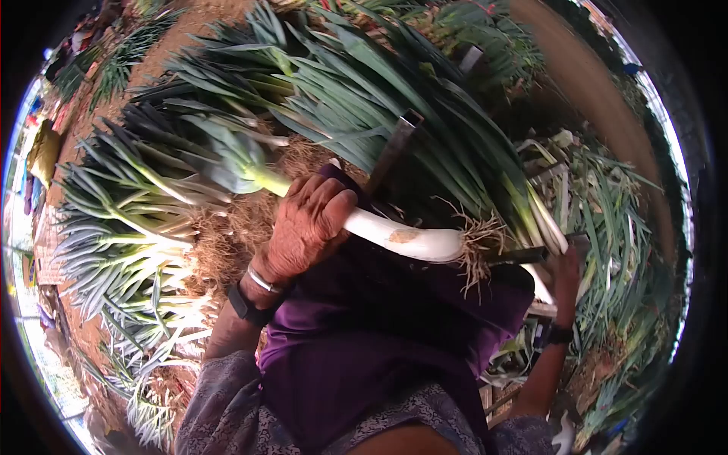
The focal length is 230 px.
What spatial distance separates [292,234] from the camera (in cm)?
23.4

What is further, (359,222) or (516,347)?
(516,347)

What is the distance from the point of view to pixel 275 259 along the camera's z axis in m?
0.24

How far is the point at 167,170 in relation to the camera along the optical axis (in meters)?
0.54

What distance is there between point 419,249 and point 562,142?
45.36 inches

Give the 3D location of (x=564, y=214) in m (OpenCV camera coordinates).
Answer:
(0.885, -0.032, 0.716)

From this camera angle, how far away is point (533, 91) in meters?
0.97

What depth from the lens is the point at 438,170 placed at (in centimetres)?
39.3

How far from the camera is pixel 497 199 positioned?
1.630 ft

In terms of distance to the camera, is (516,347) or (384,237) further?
(516,347)

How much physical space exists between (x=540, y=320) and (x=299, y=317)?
1.560 ft

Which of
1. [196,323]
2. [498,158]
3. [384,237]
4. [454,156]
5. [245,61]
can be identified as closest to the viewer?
[384,237]

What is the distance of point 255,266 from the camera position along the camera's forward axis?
0.816ft

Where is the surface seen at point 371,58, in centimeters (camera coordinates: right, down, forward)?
(2.1, -28.5, 33.5)

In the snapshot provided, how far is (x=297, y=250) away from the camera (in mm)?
235

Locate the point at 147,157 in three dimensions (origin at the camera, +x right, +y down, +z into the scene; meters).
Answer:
(-0.704, -0.213, 0.511)

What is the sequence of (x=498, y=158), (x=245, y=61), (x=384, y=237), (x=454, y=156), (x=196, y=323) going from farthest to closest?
1. (x=245, y=61)
2. (x=196, y=323)
3. (x=498, y=158)
4. (x=454, y=156)
5. (x=384, y=237)

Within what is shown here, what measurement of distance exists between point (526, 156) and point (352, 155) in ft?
2.55

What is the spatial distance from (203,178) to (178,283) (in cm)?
36.2

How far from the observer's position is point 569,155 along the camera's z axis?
0.76 metres

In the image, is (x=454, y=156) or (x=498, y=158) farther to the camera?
(x=498, y=158)

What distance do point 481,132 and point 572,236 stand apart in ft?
1.74

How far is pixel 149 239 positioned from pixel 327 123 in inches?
21.35
